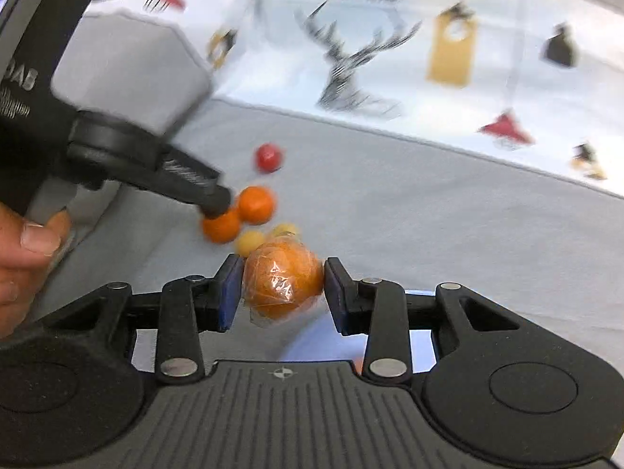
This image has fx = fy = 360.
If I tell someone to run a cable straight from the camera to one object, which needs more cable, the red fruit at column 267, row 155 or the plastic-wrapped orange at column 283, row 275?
The red fruit.
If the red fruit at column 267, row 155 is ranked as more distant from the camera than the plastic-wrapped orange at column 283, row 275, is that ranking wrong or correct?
Correct.
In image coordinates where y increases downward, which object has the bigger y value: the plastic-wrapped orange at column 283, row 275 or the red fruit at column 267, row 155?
The plastic-wrapped orange.
